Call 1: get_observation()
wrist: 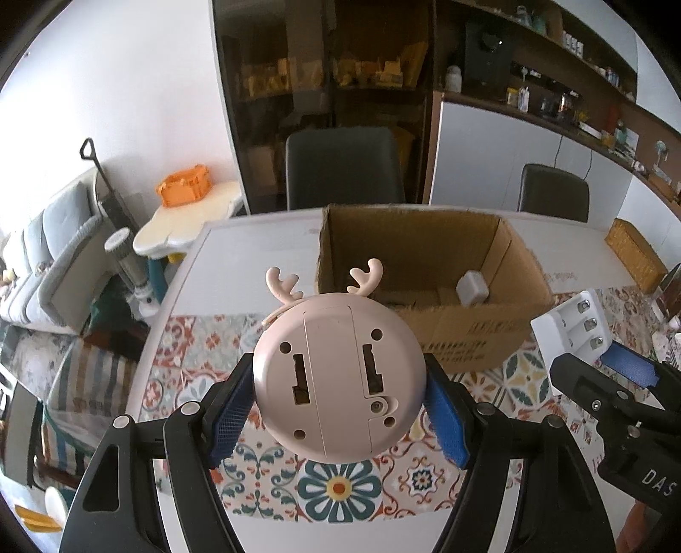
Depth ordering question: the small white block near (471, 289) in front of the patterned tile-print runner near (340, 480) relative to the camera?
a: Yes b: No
b
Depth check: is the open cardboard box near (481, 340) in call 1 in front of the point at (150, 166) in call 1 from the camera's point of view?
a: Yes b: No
a
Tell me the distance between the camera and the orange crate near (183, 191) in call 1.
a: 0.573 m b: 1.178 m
b
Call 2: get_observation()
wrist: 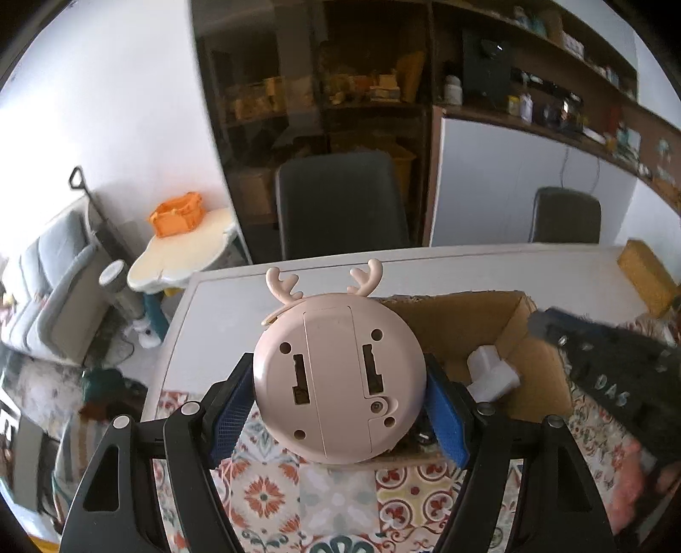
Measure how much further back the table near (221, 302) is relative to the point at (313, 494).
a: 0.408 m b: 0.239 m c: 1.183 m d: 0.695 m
b
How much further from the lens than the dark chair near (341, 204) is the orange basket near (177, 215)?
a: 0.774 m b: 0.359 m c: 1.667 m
b
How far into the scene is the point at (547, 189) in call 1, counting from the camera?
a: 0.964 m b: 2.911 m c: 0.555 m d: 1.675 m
c
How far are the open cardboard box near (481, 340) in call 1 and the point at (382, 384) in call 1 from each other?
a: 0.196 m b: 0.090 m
a
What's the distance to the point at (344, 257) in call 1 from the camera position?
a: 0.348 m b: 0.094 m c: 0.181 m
a
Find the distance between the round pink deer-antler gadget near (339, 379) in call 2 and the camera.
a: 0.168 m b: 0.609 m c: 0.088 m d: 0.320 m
c
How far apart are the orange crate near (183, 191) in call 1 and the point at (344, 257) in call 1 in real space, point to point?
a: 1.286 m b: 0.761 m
a
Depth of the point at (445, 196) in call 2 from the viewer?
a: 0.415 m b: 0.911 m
b
